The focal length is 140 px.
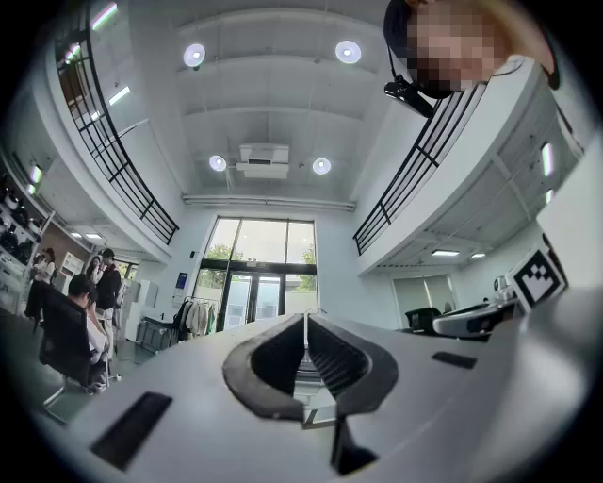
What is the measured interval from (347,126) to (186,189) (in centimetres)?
585.4

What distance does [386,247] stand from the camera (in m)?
2.765

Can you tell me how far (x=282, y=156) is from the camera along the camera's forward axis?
146.71 inches

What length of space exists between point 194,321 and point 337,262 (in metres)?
3.985

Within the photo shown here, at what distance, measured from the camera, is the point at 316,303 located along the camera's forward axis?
3.630 m

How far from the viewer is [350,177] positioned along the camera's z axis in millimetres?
4669

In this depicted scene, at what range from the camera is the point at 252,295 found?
3.557m

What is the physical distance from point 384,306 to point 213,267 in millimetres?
5089

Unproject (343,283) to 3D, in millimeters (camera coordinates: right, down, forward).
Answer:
(1105, 1158, 3739)

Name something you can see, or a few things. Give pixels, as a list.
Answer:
- big window (265, 274)

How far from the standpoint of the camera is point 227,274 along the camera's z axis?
12.174 ft

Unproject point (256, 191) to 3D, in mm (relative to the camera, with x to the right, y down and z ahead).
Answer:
(-1772, -1924, 5054)

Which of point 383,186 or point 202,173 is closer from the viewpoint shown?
point 383,186

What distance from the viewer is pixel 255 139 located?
3829 millimetres

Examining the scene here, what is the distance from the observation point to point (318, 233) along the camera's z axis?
14.899 feet

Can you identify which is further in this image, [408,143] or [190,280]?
[190,280]

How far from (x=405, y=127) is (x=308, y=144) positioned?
2876mm

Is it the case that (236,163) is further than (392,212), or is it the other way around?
(236,163)
